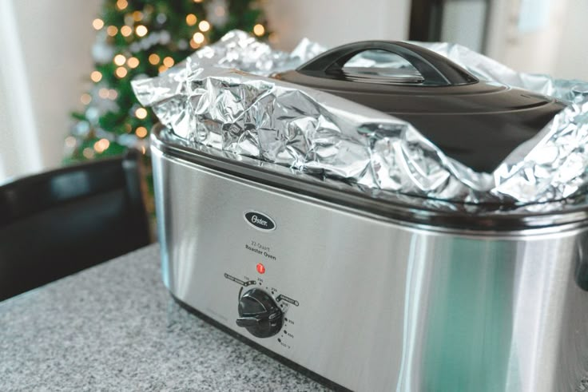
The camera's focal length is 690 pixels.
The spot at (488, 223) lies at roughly 62.5cm from the camera.
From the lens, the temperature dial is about 76.4cm away.
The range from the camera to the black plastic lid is 71.0cm.
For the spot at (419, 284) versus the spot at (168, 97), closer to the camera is the spot at (419, 284).
